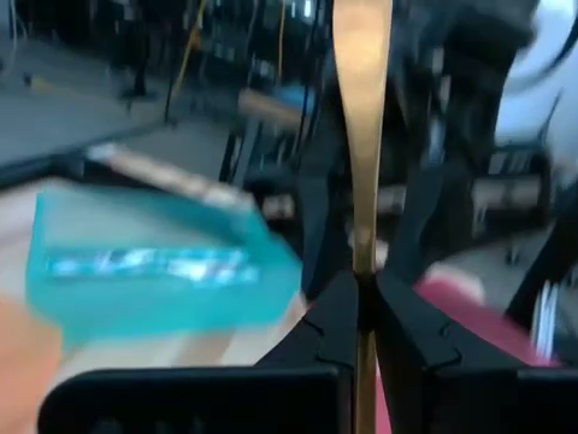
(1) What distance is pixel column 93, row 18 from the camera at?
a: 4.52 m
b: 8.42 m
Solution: a: 4.52 m
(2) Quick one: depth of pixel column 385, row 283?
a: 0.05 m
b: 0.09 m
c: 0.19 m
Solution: b: 0.09 m
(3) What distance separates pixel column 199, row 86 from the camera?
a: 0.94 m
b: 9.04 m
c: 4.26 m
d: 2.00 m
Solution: c: 4.26 m
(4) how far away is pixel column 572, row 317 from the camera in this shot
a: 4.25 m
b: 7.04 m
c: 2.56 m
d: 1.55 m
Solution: c: 2.56 m
